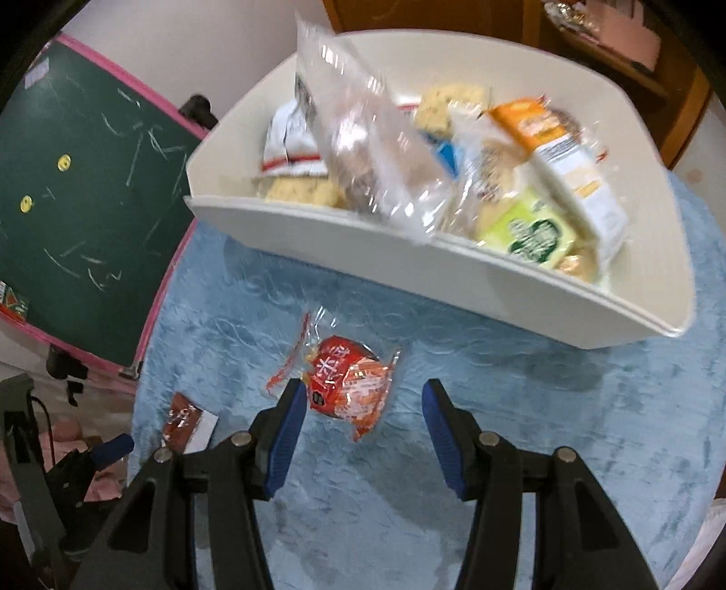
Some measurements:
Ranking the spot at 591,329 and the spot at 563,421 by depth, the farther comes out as the spot at 563,421.
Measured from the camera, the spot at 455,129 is 16.6 centimeters away.
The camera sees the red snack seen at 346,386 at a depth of 14.1 centimeters.
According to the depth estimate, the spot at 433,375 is 16.0 centimeters from the camera.
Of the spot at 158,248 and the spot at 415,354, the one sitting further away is the spot at 158,248.
